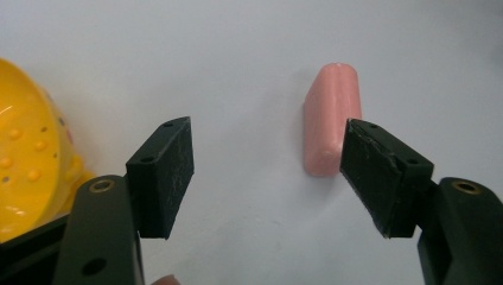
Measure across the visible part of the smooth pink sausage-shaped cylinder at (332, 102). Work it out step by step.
Physical size ≈ 8.3 cm
Opposite edges: (332, 63), (332, 175)
Apparent size = 175 - 63 = 112 px
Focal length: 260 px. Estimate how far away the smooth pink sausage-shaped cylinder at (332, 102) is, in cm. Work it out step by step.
Depth = focal length * physical size / apparent size = 260 * 8.3 / 112 = 19.3 cm
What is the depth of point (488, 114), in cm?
25.5
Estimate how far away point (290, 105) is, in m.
0.237
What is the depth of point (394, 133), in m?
0.235
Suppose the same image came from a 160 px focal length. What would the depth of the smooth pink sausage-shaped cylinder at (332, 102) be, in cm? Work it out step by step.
Depth = focal length * physical size / apparent size = 160 * 8.3 / 112 = 11.9 cm
